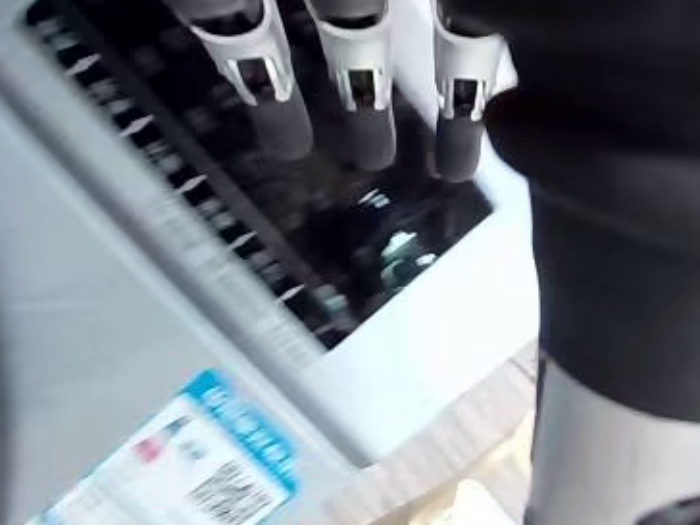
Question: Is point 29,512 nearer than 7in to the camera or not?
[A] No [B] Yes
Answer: A

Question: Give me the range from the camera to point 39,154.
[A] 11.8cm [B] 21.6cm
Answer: B

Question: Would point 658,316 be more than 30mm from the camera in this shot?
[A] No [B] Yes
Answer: B

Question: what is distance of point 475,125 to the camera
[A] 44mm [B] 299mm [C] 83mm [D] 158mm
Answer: D

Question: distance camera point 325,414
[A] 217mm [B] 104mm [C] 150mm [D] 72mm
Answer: A

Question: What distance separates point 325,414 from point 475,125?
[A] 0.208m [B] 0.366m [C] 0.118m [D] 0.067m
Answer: C

